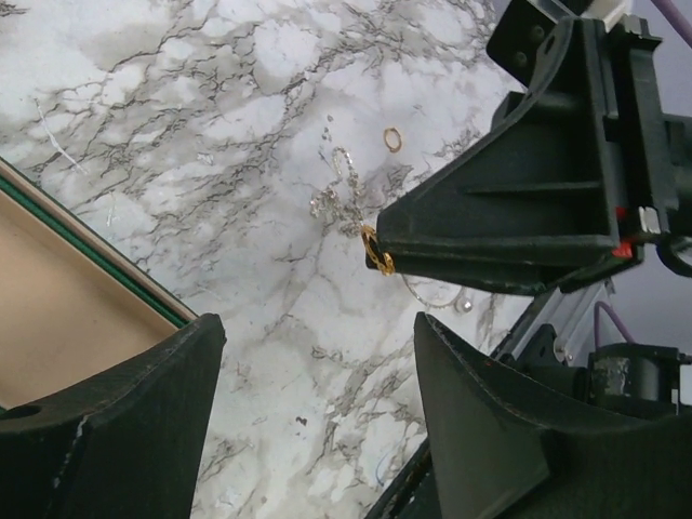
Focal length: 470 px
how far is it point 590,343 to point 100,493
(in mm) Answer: around 691 millimetres
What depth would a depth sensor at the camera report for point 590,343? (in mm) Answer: around 645 millimetres
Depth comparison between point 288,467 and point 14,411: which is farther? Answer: point 288,467
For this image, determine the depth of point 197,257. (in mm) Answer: around 283 millimetres
